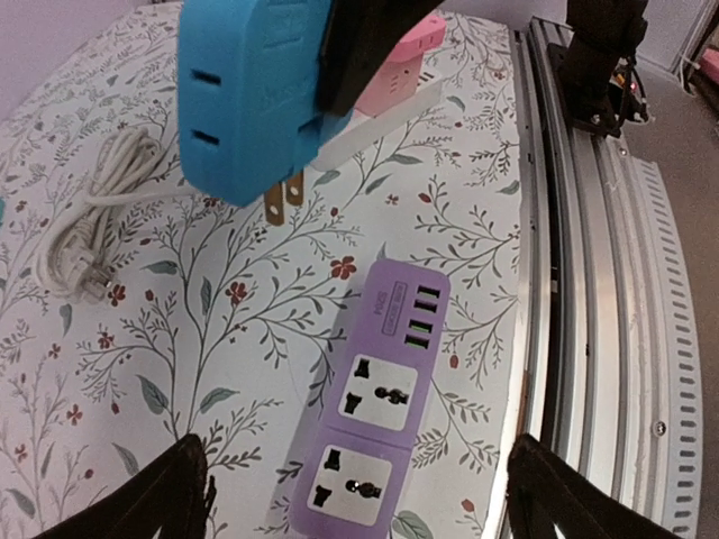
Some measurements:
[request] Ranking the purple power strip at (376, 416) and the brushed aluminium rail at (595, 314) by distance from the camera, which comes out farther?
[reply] The brushed aluminium rail lies farther out.
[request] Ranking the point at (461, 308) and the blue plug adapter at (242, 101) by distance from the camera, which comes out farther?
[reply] The point at (461, 308) lies farther out.
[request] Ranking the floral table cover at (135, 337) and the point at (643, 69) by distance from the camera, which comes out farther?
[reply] The point at (643, 69) lies farther out.
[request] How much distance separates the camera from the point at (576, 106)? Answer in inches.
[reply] 13.8in or so.
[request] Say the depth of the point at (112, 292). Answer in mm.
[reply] It's 245mm away.
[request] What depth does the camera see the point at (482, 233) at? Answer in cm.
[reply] Depth: 27.2cm.
